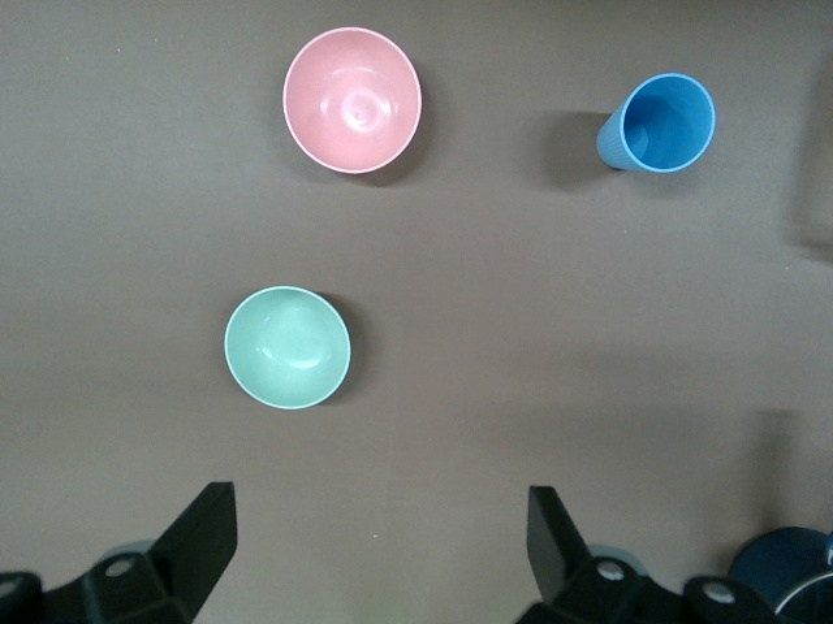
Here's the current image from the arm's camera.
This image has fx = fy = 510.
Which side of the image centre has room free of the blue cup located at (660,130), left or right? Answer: left
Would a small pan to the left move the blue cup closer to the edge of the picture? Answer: yes
